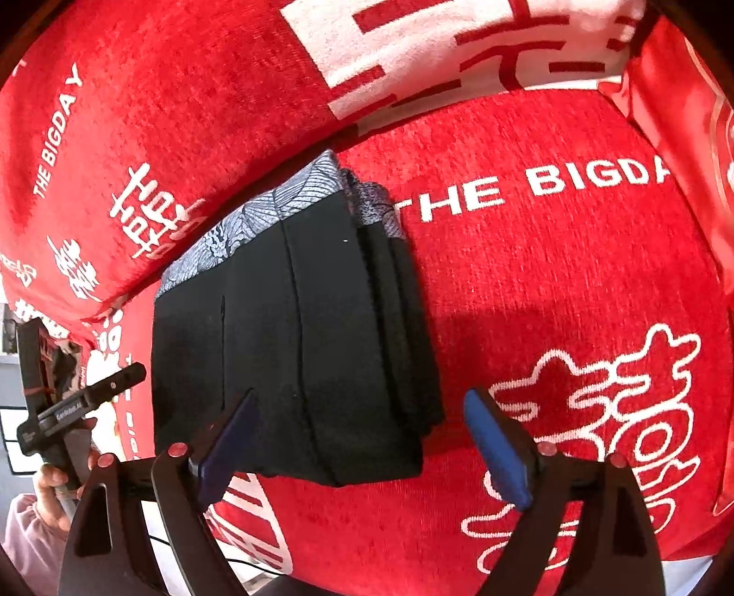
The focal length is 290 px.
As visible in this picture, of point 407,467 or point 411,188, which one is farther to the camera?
point 411,188

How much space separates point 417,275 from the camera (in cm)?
18.3

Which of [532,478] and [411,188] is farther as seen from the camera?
[411,188]

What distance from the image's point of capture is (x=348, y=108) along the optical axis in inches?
7.90

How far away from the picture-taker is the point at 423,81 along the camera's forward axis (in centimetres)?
18.3

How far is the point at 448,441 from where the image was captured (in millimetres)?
152

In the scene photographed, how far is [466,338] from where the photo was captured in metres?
0.161

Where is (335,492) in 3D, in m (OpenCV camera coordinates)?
(-0.023, 0.142, 0.173)

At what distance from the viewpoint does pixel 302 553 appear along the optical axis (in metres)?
0.173

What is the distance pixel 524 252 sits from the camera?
154 mm

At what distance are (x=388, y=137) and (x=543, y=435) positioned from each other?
0.249 m

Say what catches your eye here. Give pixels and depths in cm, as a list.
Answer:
- red sofa cushion (553, 285): 14.3 cm

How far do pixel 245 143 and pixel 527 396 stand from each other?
0.288 meters

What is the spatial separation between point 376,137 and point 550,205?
0.507 feet

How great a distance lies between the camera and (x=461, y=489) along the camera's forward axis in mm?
140

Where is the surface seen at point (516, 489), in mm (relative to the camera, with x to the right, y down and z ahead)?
(41, 51, 57)

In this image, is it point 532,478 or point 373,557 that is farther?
point 373,557

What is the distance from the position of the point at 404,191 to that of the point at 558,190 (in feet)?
0.367
